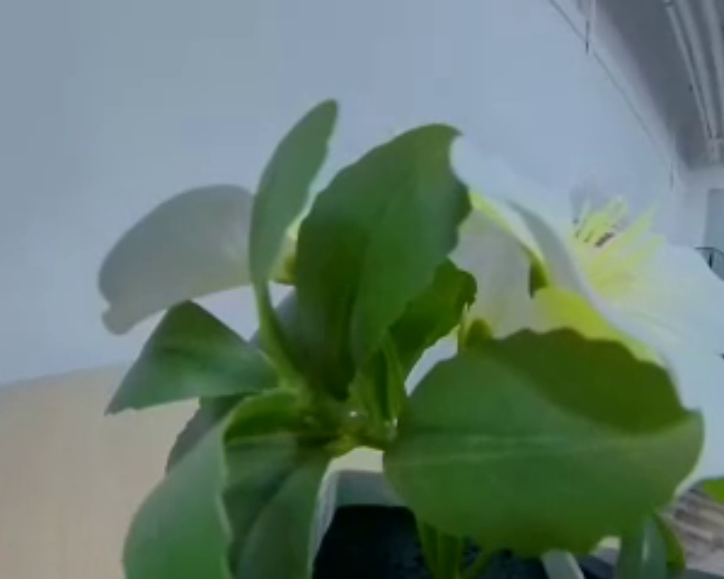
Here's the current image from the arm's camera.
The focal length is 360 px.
What's the camera's distance to the point at column 451, row 66 (centimetres)? Round it. Say it as you would aloud. -> Ninety-six centimetres
What's the camera's distance to the point at column 85, row 478 (centimetres)? Round it. Say it as you would aloud. -> Twenty-two centimetres
What's the camera's distance to the point at column 117, row 190 (centimetres)? Round it. Say it as you would aloud. -> Fifty-four centimetres
What's the camera's distance to the point at column 233, row 144 (centimetres)? Round it. Say it as you would aloud. -> Sixty-five centimetres
What's the camera's distance to the point at column 584, row 122 (centimetres)? Round it. Say it as you would aloud. -> One hundred fifty-three centimetres
What's the camera's distance to the point at column 349, row 100 (centimetres)? Round it. Say it as you would aloud. -> Seventy-nine centimetres
Looking at this photo, what's the depth of the point at column 700, row 221 (centimetres)? Round it. Say it as you would aloud. -> Three hundred sixty-eight centimetres
What's the 3D distance the point at column 233, row 144 to the point at column 451, row 66 (centimetres)? Round it. Say it as you would aloud. -> Sixty-six centimetres
